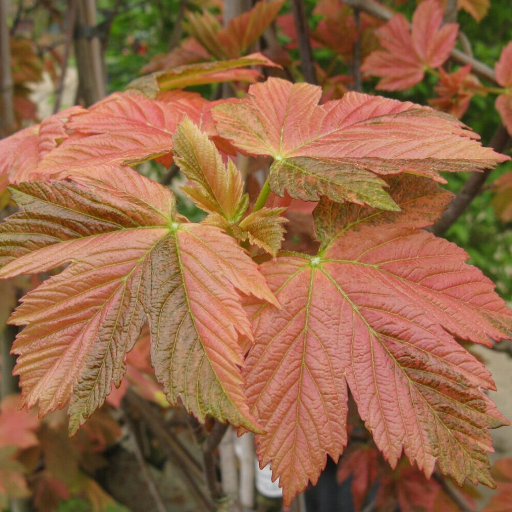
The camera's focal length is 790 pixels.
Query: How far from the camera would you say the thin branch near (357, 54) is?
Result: Roughly 51.2cm.
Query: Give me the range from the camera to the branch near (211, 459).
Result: Roughly 38.3cm.
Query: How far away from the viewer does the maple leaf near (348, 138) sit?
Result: Roughly 31.1cm.
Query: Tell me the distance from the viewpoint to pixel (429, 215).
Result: Roughly 30.7cm.
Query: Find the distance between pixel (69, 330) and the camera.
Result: Roughly 29.1cm.
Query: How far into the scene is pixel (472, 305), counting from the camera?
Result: Roughly 30.2cm.
